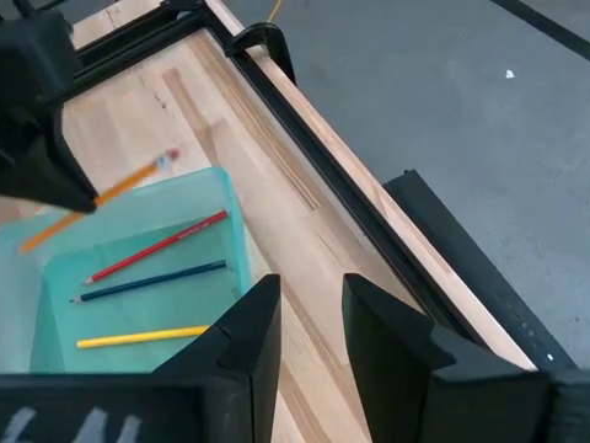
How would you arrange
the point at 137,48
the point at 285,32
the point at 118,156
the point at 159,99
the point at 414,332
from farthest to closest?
the point at 285,32
the point at 137,48
the point at 159,99
the point at 118,156
the point at 414,332

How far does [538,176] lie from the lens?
1.355 m

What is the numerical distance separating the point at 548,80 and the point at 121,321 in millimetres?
1739

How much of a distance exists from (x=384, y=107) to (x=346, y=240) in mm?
1330

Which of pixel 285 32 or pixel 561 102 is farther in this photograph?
pixel 285 32

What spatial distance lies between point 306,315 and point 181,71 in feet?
1.317

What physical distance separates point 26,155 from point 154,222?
0.208m

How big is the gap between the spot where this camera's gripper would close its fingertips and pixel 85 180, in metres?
0.256

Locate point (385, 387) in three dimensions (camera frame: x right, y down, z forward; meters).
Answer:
(0.017, 0.032, 0.076)

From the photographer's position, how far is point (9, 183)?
0.251m

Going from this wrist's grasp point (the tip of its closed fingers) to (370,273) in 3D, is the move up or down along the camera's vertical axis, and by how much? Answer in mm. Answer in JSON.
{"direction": "down", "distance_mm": 30}

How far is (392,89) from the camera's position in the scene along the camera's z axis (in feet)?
5.401

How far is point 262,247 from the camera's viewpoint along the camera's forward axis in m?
0.410

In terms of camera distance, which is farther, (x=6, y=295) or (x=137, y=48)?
(x=137, y=48)

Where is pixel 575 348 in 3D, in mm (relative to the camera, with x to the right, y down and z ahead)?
(757, 344, 1098)

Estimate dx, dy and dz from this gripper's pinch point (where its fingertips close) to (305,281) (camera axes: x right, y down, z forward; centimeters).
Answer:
(0.4, 3.8, 27.6)

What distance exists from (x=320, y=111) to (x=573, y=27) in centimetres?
108.1

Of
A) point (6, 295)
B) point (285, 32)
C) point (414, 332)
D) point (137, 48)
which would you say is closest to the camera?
point (414, 332)

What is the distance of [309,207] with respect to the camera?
0.423 meters

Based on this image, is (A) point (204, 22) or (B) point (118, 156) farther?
(A) point (204, 22)

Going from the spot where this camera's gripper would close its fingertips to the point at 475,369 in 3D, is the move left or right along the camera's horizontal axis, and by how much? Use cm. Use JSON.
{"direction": "right", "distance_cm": 2.1}

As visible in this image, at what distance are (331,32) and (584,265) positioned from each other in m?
1.399

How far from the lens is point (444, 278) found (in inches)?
13.87

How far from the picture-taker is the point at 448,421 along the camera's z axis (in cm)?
5.5

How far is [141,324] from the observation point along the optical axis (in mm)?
392

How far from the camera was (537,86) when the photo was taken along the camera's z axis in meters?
1.538

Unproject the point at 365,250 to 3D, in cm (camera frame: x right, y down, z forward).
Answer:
(6.8, 2.8, 39.0)
